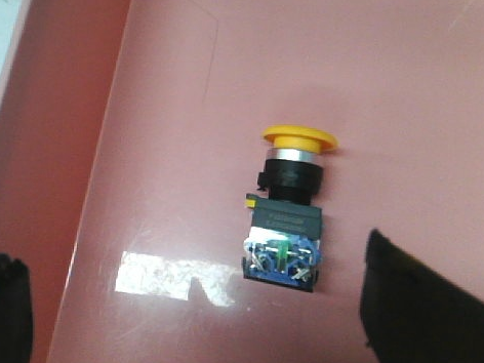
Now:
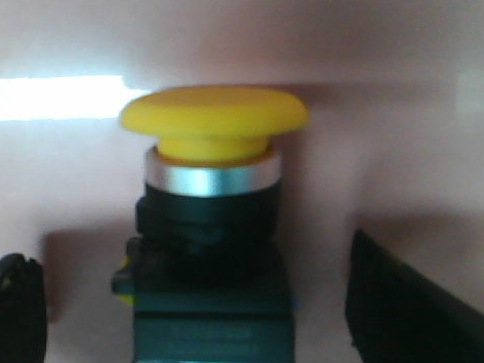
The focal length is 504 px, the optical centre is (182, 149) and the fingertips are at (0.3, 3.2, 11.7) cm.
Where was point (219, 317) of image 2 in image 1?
[290, 213]
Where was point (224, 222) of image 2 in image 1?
[300, 171]
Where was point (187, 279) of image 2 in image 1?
[278, 198]
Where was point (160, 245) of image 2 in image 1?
[268, 185]
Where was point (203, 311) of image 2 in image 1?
[284, 209]
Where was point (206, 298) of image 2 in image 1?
[286, 204]
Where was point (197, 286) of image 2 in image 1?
[283, 200]
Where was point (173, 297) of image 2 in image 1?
[272, 202]
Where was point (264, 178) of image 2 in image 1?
[318, 162]
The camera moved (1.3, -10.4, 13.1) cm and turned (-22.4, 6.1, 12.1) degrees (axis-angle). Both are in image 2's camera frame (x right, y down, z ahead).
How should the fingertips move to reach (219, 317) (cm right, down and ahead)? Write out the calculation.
Same point in image 1: (290, 213)
Lens distortion: small
Corrected for the turn = (290, 213) rotated by (22.4, -6.1, -12.1) degrees = (227, -5)
Disparity in y = -5 - 317 = -322 px
Pixels from centre = -5 - 149 = -154 px
Depth = (focal length * move down - pixels from centre * move ahead) / disparity = (504 * (-10.4) - (-154) * 13.1) / (-322) = (-5241.6 - (-2017.4)) / (-322) = -3224.2 / (-322) = 10.0 cm
Right of the camera = (x - centre x) * depth / focal length = (219 - 182) * 10.0 / 504 = 0.7 cm
Down from the camera = (y - centre y) * depth / focal length = (317 - 149) * 10.0 / 504 = 3.3 cm
Offset = (right, down, depth) - fingertips = (0.7, 3.3, 10.0) - (0.3, 3.2, 11.7) = (0.4, 0.1, -1.7) cm
Is that point where the fingertips would close? yes
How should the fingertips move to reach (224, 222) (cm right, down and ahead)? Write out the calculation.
Same point in image 1: (300, 171)
Lens distortion: small
Corrected for the turn = (300, 171) rotated by (22.4, -6.1, -12.1) degrees = (231, -52)
Disparity in y = -52 - 222 = -274 px
Pixels from centre = -52 - 149 = -201 px
Depth = (focal length * move down - pixels from centre * move ahead) / disparity = (504 * (-10.4) - (-201) * 13.1) / (-274) = (-5241.6 - (-2633.1)) / (-274) = -2608.5 / (-274) = 9.5 cm
Right of the camera = (x - centre x) * depth / focal length = (224 - 182) * 9.5 / 504 = 0.8 cm
Down from the camera = (y - centre y) * depth / focal length = (222 - 149) * 9.5 / 504 = 1.4 cm
Offset = (right, down, depth) - fingertips = (0.8, 1.4, 9.5) - (0.3, 3.2, 11.7) = (0.5, -1.8, -2.2) cm
Is that point where the fingertips would close? no
